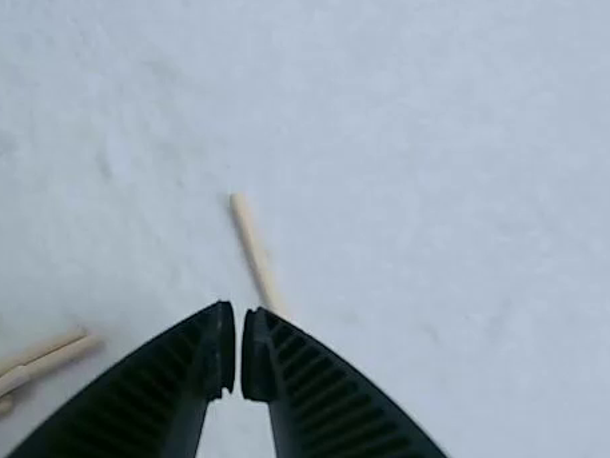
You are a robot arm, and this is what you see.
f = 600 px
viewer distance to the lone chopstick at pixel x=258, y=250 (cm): 20.9
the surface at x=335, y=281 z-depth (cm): 20.9
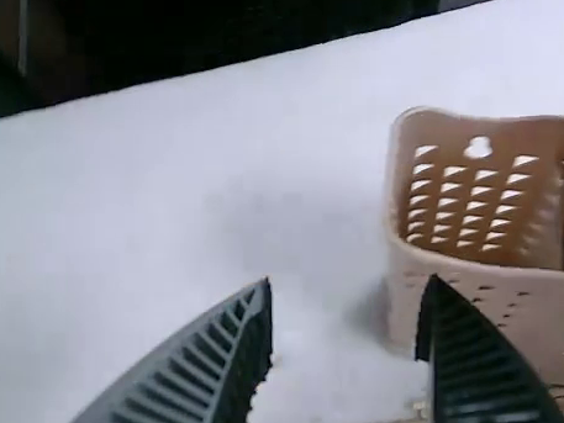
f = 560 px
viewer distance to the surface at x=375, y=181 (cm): 37.8
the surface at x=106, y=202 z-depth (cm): 38.8
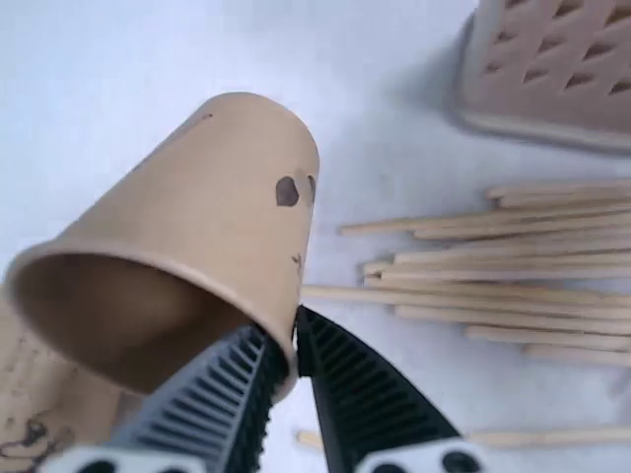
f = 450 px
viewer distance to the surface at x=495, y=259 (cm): 17.0
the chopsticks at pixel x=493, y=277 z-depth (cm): 16.9
